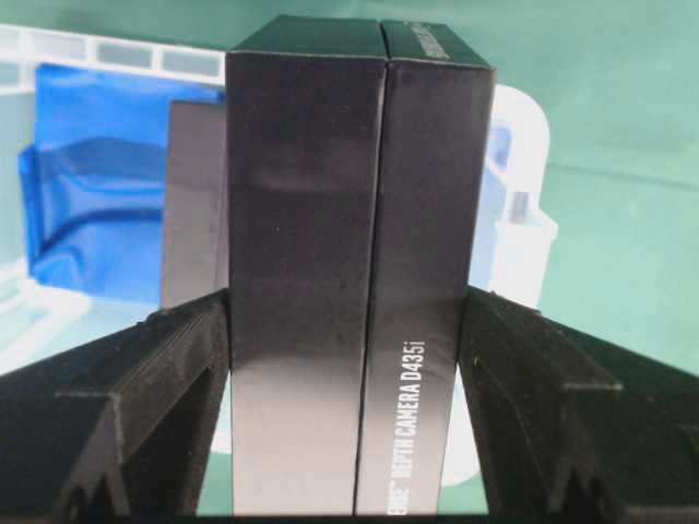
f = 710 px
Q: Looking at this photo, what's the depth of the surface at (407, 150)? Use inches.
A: The camera is 4.9 in from the surface at (407, 150).
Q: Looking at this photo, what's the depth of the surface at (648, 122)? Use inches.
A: The camera is 17.6 in from the surface at (648, 122).
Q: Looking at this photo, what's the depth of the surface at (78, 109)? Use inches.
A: The camera is 18.5 in from the surface at (78, 109).
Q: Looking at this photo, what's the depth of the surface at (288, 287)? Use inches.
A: The camera is 5.4 in from the surface at (288, 287).
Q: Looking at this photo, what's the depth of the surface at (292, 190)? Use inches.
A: The camera is 5.0 in from the surface at (292, 190).
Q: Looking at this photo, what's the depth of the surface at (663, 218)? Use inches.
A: The camera is 18.3 in from the surface at (663, 218).
